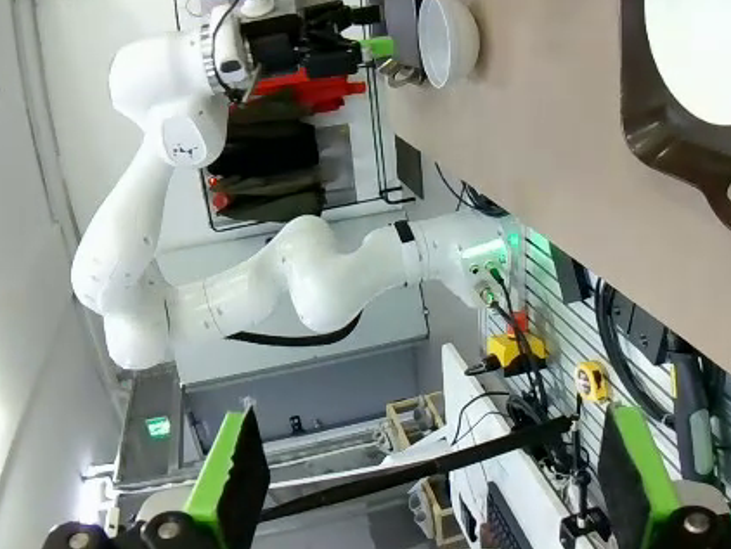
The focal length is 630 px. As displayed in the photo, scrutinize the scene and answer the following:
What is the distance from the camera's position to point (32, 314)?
3188 millimetres

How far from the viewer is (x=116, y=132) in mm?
3719

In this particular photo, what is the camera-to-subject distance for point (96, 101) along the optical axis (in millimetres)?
3592

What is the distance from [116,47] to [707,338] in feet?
12.55

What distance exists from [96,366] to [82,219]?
1.02m

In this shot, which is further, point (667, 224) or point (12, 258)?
point (12, 258)

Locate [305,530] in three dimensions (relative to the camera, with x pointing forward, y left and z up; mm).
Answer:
(3611, 384, -1559)

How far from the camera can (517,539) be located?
3.783 feet

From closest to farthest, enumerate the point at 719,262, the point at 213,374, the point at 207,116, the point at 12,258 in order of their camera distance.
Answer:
the point at 719,262 < the point at 207,116 < the point at 12,258 < the point at 213,374

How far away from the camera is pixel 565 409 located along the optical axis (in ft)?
3.26

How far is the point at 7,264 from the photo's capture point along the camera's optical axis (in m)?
2.92

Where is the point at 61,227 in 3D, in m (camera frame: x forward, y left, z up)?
(3.747, 1.975, 0.283)

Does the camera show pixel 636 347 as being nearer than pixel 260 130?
Yes

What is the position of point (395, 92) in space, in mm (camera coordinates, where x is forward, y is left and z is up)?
(1107, -52, 329)

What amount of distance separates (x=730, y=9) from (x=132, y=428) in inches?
177.89

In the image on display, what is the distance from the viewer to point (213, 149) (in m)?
0.74

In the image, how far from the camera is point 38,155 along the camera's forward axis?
11.225ft

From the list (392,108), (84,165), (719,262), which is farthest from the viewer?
(84,165)

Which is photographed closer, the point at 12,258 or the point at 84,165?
the point at 12,258

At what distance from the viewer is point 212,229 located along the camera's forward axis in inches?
168.42

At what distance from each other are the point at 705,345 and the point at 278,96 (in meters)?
3.62

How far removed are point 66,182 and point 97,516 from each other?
2.11 meters

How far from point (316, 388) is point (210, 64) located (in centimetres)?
449.4
